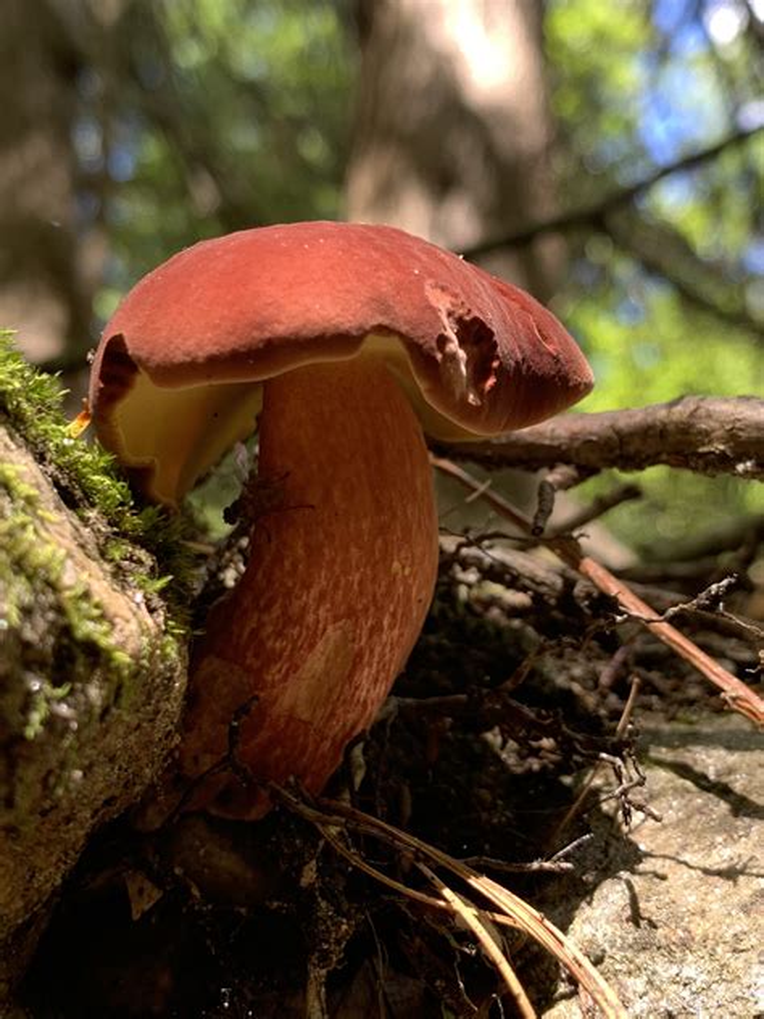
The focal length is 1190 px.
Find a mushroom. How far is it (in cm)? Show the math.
Pixel: (323, 460)
Edges: (250, 813), (361, 228)
Span in pixels = sqrt((361 - 250)**2 + (813 - 228)**2) = 595 px
Actual span ~ 11.6 cm
Distance from the camera = focal length * actual span / span in pixels = 1190 * 11.6 / 595 = 23.2 cm
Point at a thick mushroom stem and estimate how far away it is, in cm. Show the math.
Pixel: (316, 584)
Edges: (252, 816), (381, 361)
Span in pixels = sqrt((381 - 252)**2 + (816 - 361)**2) = 473 px
Actual span ~ 9.4 cm
Distance from the camera = focal length * actual span / span in pixels = 1190 * 9.4 / 473 = 23.6 cm
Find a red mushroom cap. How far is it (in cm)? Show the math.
Pixel: (318, 320)
Edges: (95, 358), (560, 324)
Span in pixels = sqrt((560 - 95)**2 + (358 - 324)**2) = 466 px
Actual span ~ 8.1 cm
Distance from the camera = focal length * actual span / span in pixels = 1190 * 8.1 / 466 = 20.7 cm
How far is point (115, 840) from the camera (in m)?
0.218
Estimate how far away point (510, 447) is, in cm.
31.2
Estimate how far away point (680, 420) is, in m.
0.280
